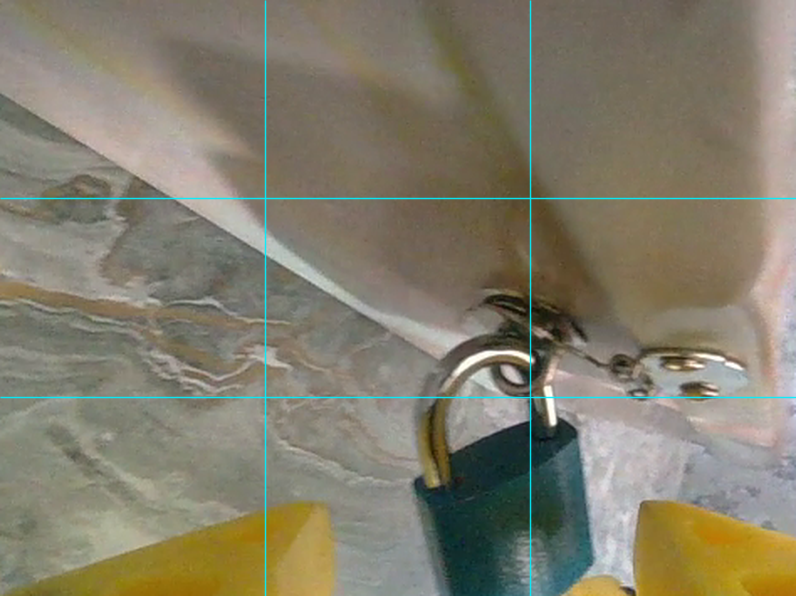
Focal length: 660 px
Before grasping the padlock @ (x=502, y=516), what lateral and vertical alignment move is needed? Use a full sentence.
The in-plane displacement between the gripper axis and the padlock @ (x=502, y=516) amounts to 0.3 cm right and 0.4 cm up.
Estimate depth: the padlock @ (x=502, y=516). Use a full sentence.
Seen from the camera, the padlock @ (x=502, y=516) lies at a depth of 9.1 cm.
